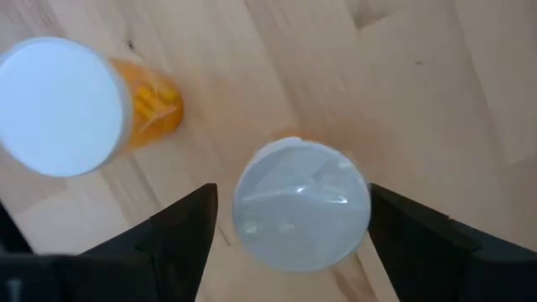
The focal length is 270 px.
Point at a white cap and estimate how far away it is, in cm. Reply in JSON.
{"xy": [65, 106], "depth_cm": 8.5}
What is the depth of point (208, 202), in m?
0.092
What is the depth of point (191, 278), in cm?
8.0
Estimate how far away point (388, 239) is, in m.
0.089
